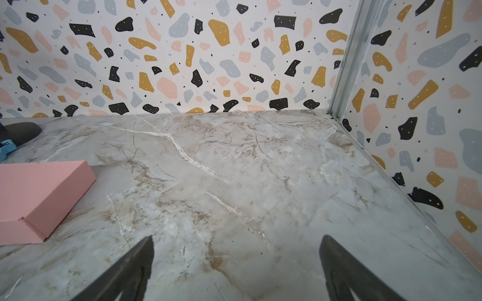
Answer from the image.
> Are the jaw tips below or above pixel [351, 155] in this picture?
Below.
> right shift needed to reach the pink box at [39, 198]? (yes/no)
No.
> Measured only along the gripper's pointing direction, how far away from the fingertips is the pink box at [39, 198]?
10.7 cm.
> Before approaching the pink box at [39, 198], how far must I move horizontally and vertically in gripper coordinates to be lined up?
25.1 cm left / 6.3 cm down.
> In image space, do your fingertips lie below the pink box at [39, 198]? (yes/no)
Yes.
